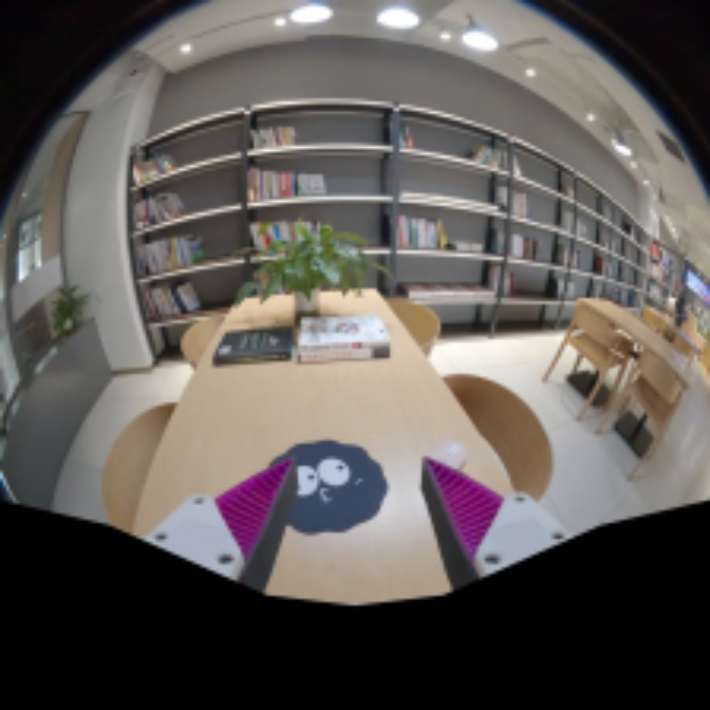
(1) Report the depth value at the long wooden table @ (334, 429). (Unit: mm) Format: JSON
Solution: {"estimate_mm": 564}
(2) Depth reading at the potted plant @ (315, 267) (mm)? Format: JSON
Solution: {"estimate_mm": 810}
